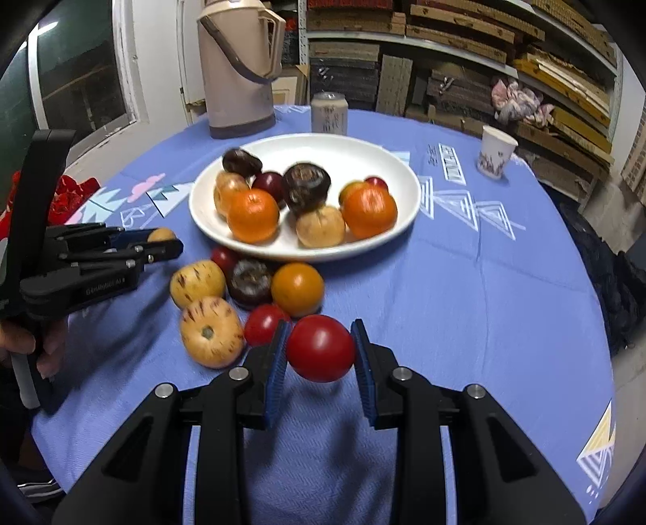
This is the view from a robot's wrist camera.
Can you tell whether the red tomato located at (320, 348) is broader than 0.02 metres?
Yes.
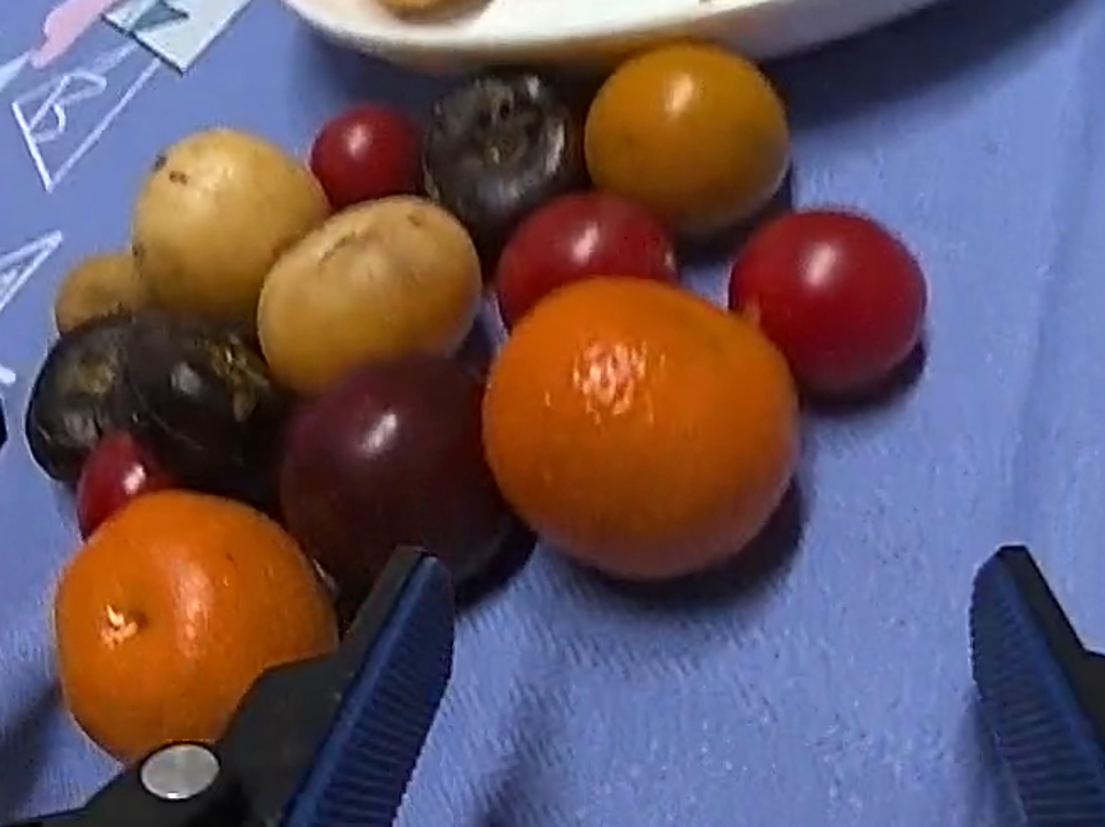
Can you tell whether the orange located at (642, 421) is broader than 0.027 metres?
Yes.
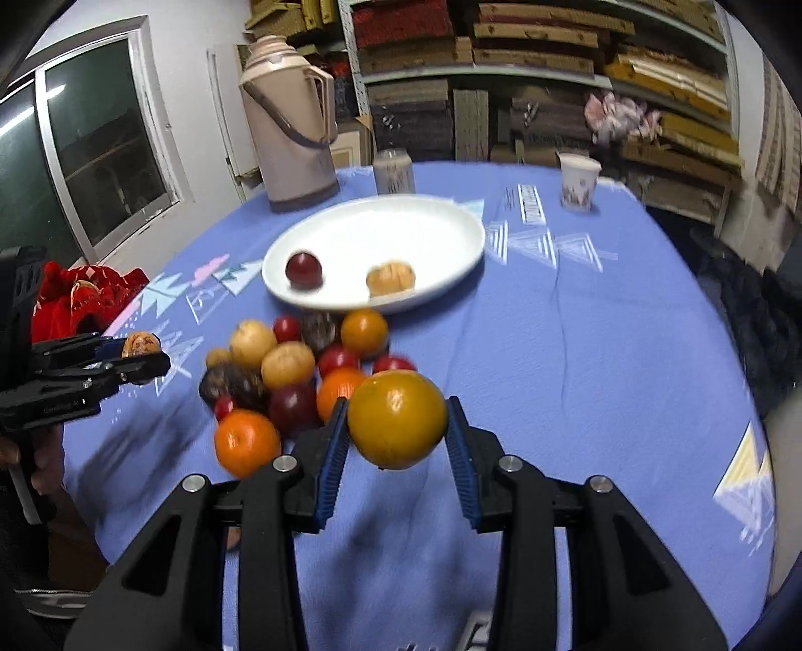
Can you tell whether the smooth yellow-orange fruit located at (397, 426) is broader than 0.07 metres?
No.
